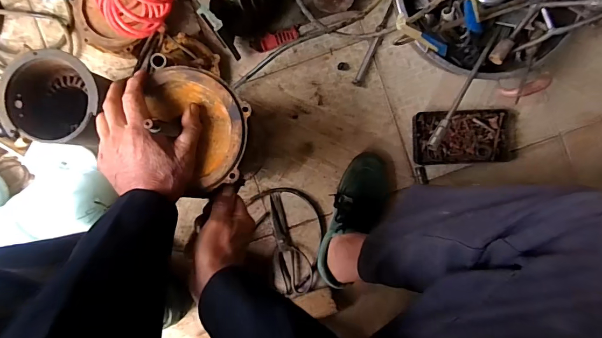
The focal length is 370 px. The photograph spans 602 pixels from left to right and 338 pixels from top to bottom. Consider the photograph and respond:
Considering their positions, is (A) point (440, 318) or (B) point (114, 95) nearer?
(A) point (440, 318)

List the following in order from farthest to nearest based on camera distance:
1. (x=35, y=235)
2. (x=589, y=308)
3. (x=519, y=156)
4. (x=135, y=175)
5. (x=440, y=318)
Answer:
1. (x=519, y=156)
2. (x=35, y=235)
3. (x=135, y=175)
4. (x=440, y=318)
5. (x=589, y=308)

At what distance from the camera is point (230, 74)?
0.75 metres

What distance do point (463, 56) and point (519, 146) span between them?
10.51 inches

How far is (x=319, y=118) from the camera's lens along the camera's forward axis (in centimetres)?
74.7

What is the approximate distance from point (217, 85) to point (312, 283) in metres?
0.47

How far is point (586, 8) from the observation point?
0.60 metres

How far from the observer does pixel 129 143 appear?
0.40 metres

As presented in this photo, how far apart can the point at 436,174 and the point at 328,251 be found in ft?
0.92

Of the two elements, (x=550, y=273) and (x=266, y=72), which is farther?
(x=266, y=72)

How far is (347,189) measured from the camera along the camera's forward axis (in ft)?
2.27

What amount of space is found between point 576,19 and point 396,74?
30.6 cm

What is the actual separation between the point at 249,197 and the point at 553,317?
557mm

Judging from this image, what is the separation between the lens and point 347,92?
74.9cm

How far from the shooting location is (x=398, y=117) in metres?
0.75

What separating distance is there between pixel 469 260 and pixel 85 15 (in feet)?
2.54

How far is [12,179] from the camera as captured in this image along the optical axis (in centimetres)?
76.7

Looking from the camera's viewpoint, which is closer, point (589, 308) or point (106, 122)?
point (589, 308)

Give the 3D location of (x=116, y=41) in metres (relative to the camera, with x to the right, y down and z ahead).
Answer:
(-0.352, -0.242, 0.698)

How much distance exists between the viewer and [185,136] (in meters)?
0.42

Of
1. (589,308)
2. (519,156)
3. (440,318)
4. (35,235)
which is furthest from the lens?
(519,156)

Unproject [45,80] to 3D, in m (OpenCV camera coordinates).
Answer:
(-0.431, -0.149, 0.619)

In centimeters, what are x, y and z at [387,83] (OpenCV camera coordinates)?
(17.6, -17.4, 74.8)
